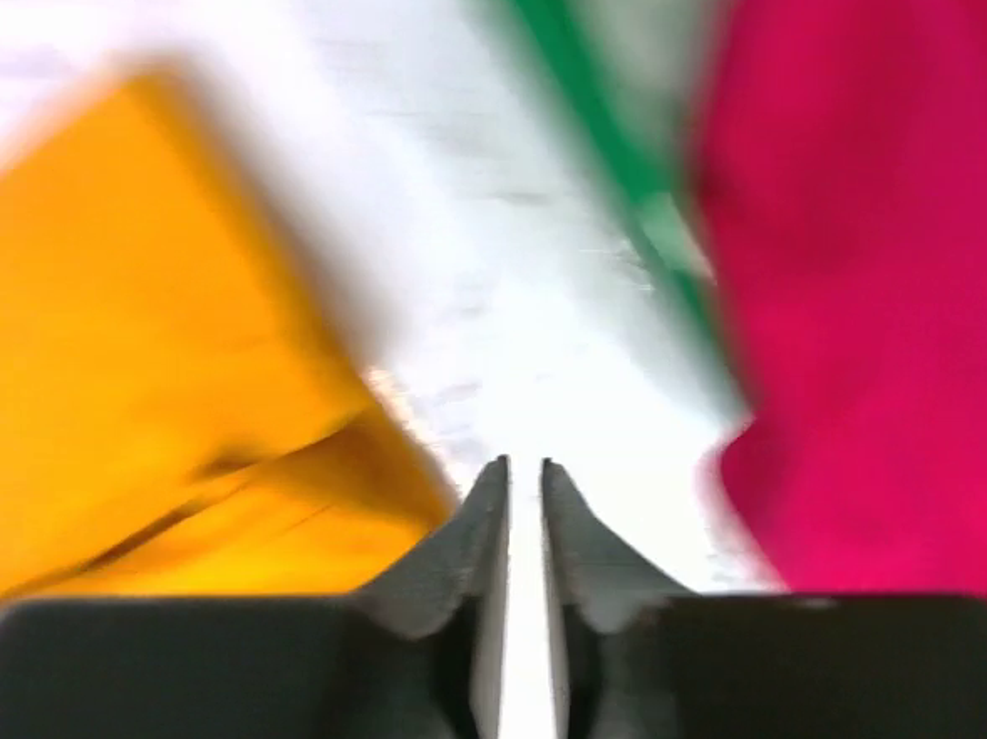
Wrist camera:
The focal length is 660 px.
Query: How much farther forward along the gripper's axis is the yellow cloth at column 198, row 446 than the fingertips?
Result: 0.040 metres
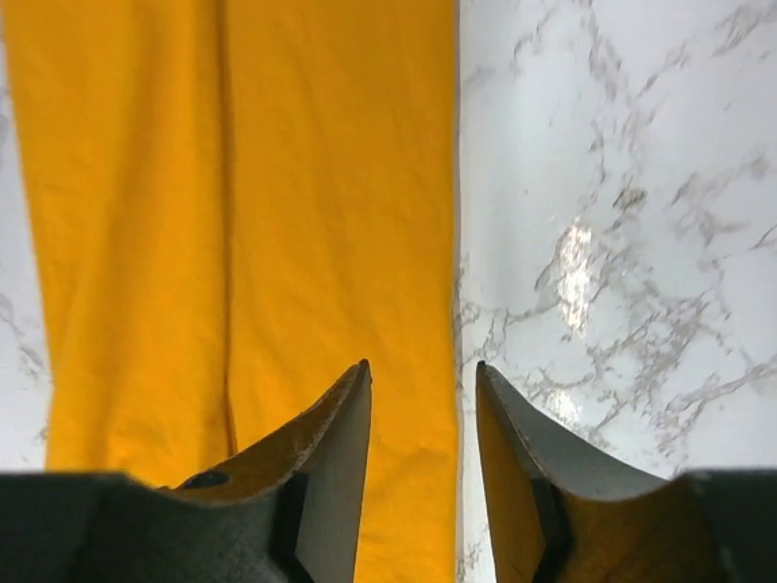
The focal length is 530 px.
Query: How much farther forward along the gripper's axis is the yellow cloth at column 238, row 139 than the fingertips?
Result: 0.118 metres
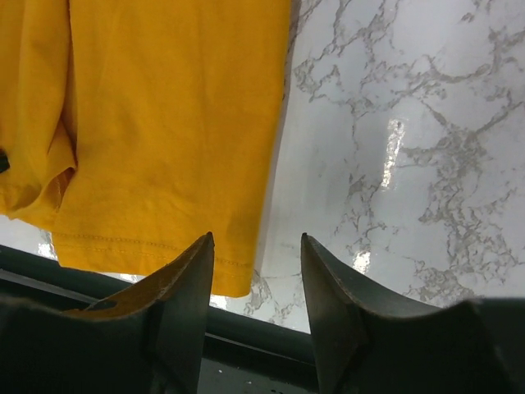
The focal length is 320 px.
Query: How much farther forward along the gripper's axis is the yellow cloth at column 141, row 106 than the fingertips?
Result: 0.060 metres
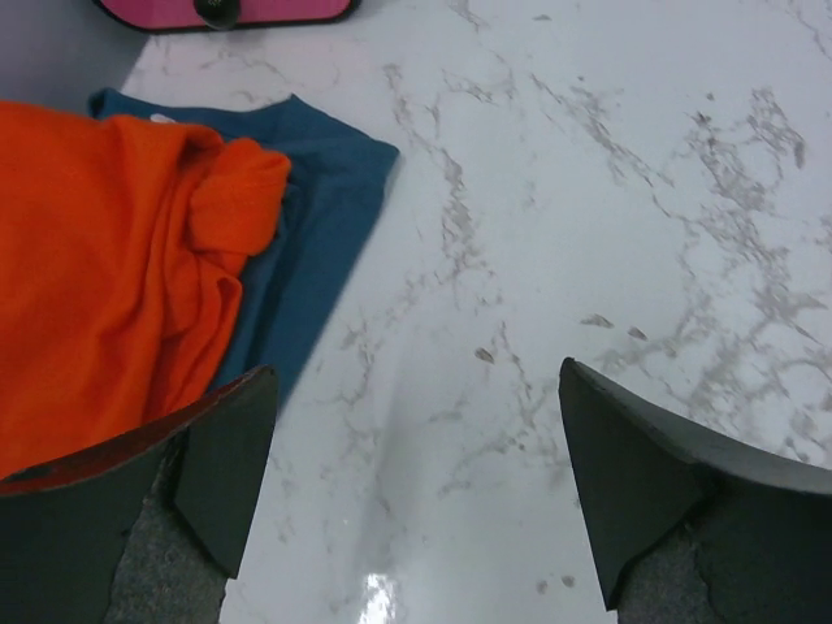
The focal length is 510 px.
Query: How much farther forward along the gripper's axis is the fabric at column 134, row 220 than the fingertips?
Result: 0.115 metres
